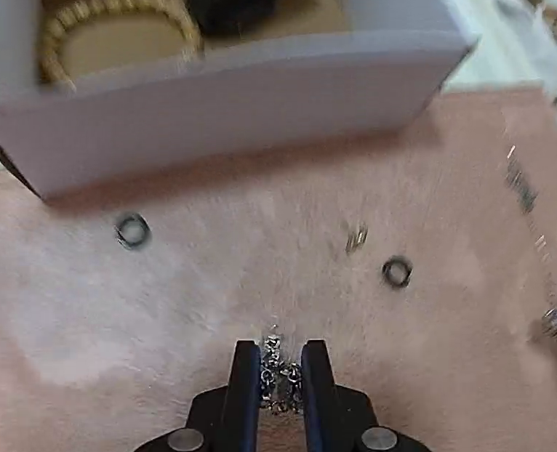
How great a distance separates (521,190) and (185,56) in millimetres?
195

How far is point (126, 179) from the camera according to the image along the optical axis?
184 mm

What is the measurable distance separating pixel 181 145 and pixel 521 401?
0.200 m

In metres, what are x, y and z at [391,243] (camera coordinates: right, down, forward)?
(0.051, 0.008, 0.199)

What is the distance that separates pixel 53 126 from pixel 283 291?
0.358 ft

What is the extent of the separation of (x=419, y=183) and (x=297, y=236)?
2.74 inches

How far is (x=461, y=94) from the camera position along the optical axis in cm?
23.9

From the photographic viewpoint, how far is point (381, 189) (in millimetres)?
207

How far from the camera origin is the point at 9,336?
6.05 inches

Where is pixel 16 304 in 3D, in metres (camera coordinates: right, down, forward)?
(-0.107, 0.032, 0.158)

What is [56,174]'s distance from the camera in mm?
160

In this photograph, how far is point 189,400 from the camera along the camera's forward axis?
0.161m

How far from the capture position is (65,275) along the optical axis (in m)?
0.166

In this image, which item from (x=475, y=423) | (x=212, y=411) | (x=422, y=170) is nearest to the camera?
(x=212, y=411)

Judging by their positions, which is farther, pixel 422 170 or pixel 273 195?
pixel 422 170

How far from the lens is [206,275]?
0.178 meters

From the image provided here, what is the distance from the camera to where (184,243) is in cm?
18.0

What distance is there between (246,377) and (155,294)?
0.266ft

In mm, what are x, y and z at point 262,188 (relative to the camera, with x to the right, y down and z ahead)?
(-7, -16, 195)

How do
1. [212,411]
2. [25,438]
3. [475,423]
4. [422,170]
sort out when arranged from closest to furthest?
[212,411] < [25,438] < [475,423] < [422,170]

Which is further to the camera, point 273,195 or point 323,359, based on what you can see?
point 273,195

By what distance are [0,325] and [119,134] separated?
9.3cm

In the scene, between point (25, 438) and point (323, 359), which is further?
point (25, 438)
